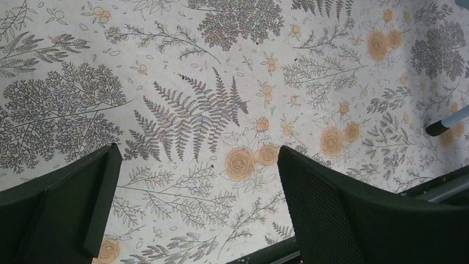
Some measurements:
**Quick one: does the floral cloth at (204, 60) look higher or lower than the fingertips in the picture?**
Higher.

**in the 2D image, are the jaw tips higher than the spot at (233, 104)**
No.

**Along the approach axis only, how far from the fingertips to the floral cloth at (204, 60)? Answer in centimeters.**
17 cm.

